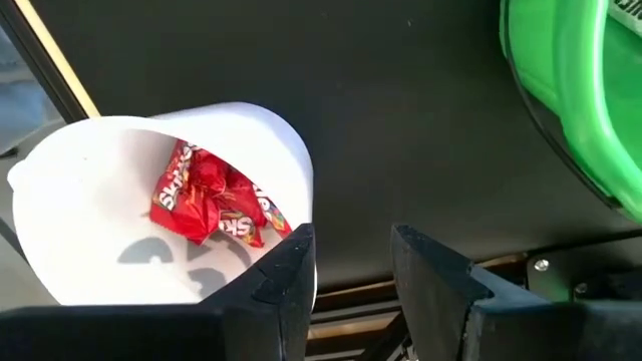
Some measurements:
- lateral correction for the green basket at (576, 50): Right.
